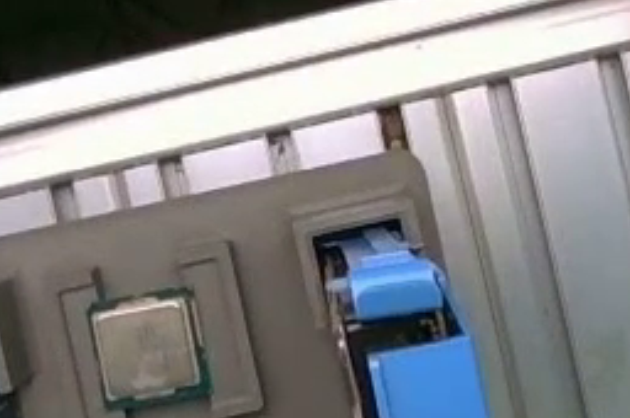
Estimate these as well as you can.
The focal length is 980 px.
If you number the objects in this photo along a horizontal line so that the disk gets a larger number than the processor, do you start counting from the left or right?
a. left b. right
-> a
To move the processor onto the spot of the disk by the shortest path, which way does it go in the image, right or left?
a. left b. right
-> b
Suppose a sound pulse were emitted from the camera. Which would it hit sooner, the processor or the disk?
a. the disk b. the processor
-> a
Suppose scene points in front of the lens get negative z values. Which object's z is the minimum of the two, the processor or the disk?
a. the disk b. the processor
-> b
